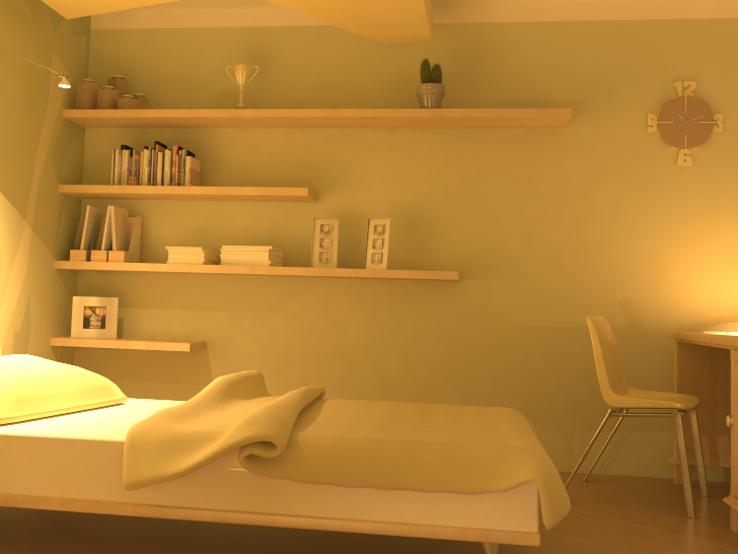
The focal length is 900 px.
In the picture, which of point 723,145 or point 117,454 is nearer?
point 117,454

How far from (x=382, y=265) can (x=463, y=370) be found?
0.70 meters

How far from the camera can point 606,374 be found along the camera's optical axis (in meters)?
3.92

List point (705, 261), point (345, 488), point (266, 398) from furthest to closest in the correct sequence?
1. point (705, 261)
2. point (266, 398)
3. point (345, 488)

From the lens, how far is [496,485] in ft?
7.95

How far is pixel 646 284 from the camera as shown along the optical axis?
4606 millimetres

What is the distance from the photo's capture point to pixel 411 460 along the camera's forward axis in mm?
2477

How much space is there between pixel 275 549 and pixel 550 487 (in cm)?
101

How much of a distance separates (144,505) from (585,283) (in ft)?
9.07

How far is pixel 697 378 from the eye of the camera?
4.41 m

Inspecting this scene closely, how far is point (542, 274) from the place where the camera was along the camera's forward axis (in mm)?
4655

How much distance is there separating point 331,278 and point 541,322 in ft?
3.61

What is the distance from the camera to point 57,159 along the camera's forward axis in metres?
4.58

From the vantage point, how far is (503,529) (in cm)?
249

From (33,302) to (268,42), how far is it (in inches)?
73.1

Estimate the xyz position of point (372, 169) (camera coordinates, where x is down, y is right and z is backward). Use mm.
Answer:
(-568, 18, -4759)

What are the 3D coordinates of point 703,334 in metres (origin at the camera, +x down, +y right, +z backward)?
(0.25, 1.45, -4.04)

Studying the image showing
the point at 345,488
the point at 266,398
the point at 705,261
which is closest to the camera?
the point at 345,488

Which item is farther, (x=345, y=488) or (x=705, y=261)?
(x=705, y=261)

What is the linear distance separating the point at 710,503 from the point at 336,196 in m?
2.28

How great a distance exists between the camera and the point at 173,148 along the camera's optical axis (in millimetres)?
4650

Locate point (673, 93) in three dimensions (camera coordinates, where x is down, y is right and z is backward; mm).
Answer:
(-928, 1538, -4624)
